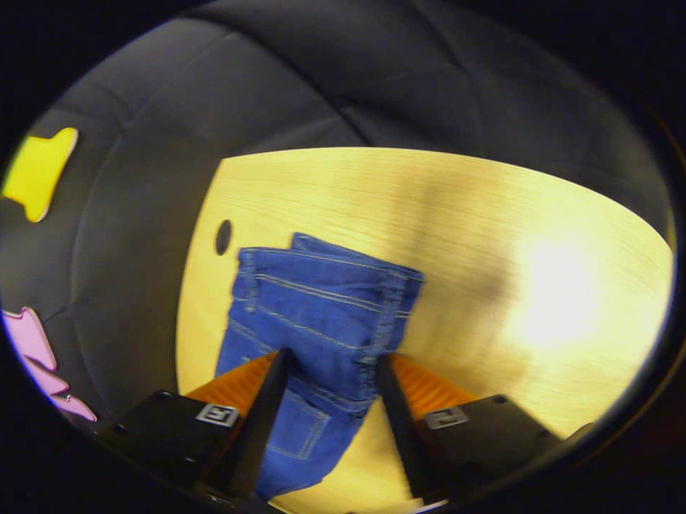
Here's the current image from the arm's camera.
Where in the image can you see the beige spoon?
not in this picture
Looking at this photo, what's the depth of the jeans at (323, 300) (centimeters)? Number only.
14.7
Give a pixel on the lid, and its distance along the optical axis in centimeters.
no lid in view
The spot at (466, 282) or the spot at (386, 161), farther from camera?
spot at (386, 161)
